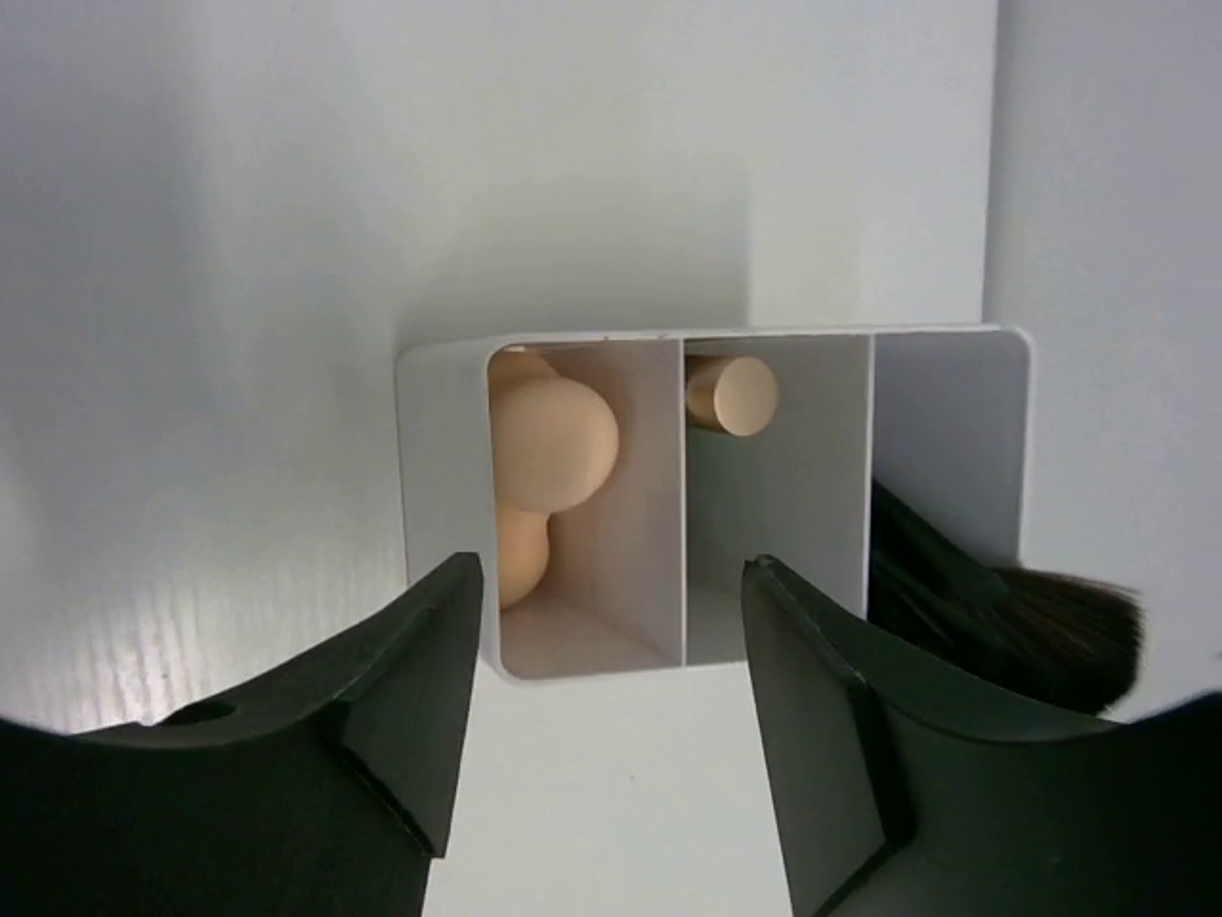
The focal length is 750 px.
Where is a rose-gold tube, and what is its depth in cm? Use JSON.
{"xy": [732, 392], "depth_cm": 19.3}
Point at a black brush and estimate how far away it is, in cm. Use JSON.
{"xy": [1032, 621], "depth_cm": 20.4}
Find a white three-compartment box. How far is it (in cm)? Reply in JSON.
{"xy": [443, 440], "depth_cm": 21.5}
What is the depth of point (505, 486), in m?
0.205
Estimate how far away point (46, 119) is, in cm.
18.8
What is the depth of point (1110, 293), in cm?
39.3
